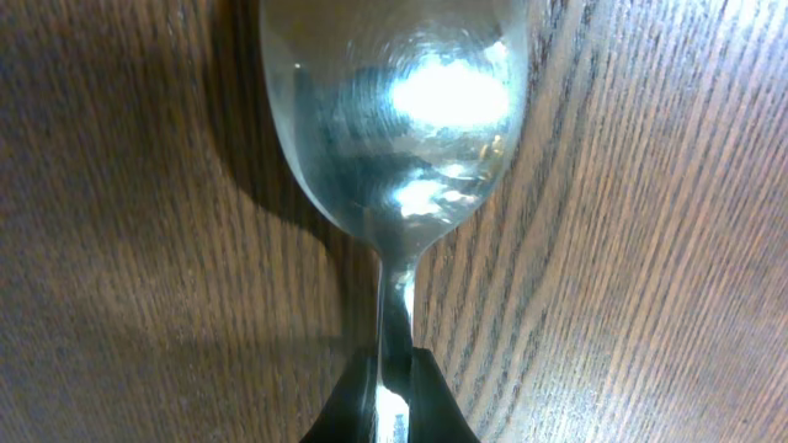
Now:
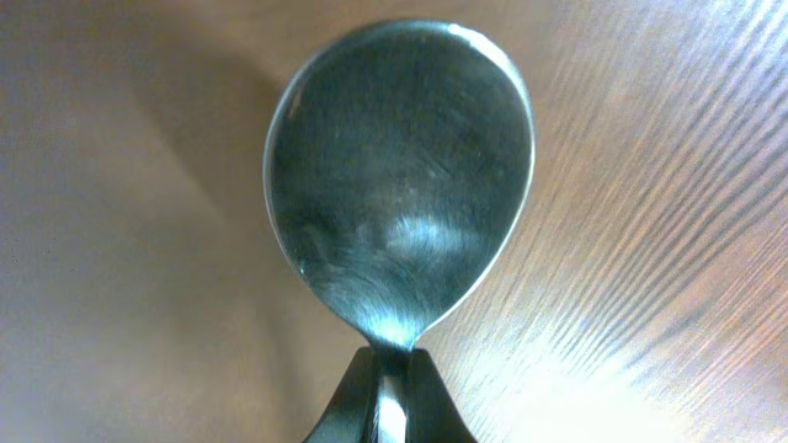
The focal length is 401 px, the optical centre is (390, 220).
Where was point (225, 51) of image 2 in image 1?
out of view
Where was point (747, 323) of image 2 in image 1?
out of view
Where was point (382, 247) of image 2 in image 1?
moved
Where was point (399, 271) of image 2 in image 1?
moved
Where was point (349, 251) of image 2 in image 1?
moved
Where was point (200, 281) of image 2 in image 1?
out of view
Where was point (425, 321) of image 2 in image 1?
moved
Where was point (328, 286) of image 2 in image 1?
moved
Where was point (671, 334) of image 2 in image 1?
out of view
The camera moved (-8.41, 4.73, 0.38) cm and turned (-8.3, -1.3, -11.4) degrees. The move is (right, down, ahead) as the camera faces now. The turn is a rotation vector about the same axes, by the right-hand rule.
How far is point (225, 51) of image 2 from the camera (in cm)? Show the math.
Same point in image 1: out of view, so can't triangulate
Depth ≈ 10.0 cm
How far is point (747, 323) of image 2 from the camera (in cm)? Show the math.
Same point in image 1: out of view, so can't triangulate
Depth ≈ 13.7 cm
